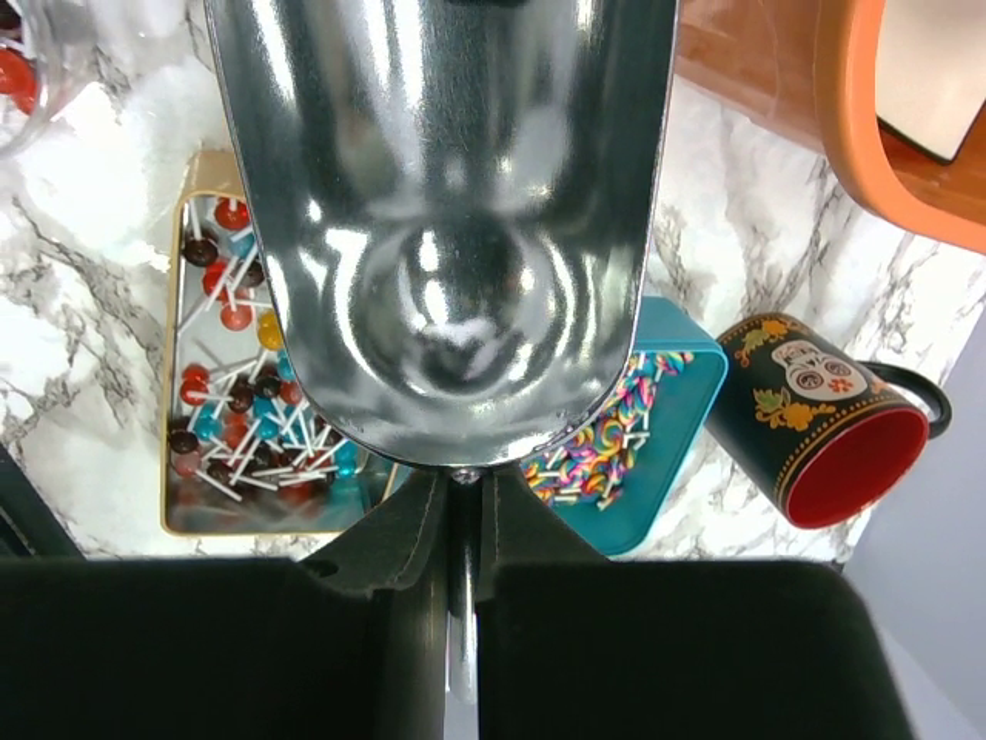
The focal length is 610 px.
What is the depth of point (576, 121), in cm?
8.5
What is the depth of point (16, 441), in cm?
30.9
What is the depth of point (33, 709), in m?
0.03
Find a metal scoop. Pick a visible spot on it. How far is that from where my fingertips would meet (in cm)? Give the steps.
Where the fingertips would meet: at (472, 453), depth ≈ 14.9 cm
Metal scoop: at (450, 158), depth ≈ 8.7 cm
Forward = object depth - fingertip depth = 8.7 - 14.9 = -6.2 cm
Right of the fingertips ≈ -0.1 cm
Down from the fingertips ≈ -5.0 cm
Straight-line distance = √(forward² + right² + down²) = √((-6.2)² + (-0.1)² + (-5.0)²) = 8.0 cm
